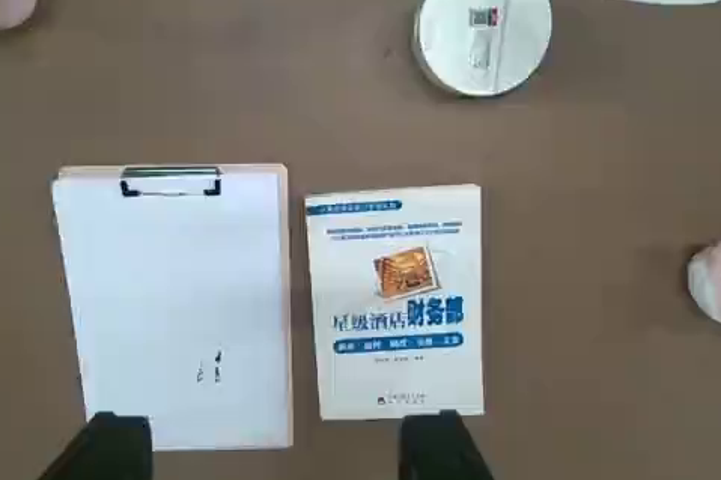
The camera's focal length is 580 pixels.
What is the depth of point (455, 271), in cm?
57.7
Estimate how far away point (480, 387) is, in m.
0.61
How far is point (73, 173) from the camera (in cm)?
56.1
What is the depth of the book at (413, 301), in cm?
58.3
